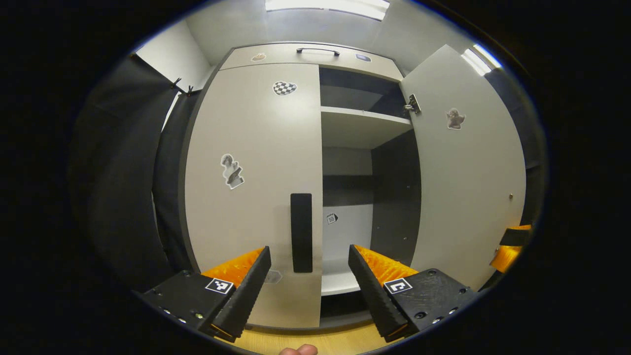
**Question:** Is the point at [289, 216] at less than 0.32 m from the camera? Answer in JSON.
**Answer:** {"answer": true}

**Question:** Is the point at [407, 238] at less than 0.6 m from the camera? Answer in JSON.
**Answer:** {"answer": true}

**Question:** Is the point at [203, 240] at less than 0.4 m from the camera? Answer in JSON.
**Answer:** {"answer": true}

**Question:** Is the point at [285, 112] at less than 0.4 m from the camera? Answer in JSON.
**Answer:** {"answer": true}

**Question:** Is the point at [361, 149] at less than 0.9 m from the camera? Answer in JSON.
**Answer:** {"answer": true}

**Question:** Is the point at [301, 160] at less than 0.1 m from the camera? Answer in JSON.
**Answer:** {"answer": false}

